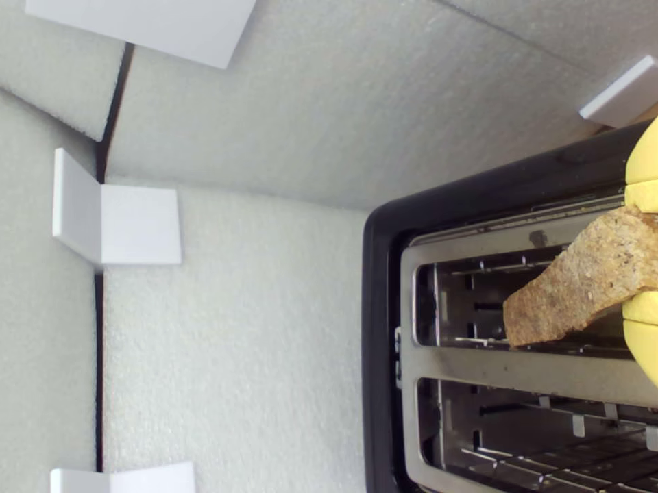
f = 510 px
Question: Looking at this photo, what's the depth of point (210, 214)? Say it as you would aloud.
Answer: forty-four centimetres

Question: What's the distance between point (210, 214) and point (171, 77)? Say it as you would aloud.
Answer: eleven centimetres

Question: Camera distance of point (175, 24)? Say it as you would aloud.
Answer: thirty-four centimetres

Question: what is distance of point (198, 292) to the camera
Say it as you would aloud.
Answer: forty centimetres

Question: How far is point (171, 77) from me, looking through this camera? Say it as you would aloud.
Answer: thirty-eight centimetres

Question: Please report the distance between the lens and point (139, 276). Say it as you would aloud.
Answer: thirty-nine centimetres

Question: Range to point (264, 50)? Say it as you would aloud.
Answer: thirty-seven centimetres

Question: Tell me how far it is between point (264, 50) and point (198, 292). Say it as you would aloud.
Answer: nineteen centimetres

